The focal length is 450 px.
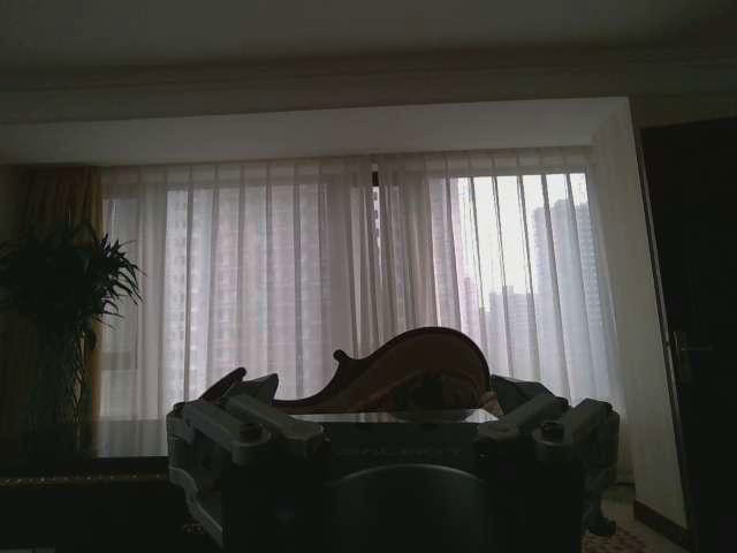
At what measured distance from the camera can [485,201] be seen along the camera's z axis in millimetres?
3215

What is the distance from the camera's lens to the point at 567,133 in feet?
9.310

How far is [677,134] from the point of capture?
2.153 m

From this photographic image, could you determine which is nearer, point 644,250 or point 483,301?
point 644,250

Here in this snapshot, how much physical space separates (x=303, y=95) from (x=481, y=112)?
0.976 metres

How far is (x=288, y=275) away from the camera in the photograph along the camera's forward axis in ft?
10.307

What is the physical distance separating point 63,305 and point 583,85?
9.739 feet

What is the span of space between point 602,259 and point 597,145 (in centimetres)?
83.6

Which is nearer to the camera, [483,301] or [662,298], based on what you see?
[662,298]

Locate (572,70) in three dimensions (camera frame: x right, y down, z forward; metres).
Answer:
(1.101, -1.106, 2.357)

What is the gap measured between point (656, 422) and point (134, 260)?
334.9 centimetres

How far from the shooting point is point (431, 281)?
10.293ft

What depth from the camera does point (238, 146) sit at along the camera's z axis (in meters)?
2.865

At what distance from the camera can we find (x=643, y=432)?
7.753ft

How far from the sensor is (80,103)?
7.842 ft

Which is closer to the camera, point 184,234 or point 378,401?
point 378,401

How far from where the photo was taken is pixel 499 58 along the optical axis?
2357 mm

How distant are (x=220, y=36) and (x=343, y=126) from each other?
0.786 metres

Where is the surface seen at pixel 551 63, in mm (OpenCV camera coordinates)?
(988, -1145, 2363)

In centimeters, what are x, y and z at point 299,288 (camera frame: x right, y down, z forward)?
(-44.4, 5.8, 312.8)

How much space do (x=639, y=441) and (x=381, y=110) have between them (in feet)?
7.391
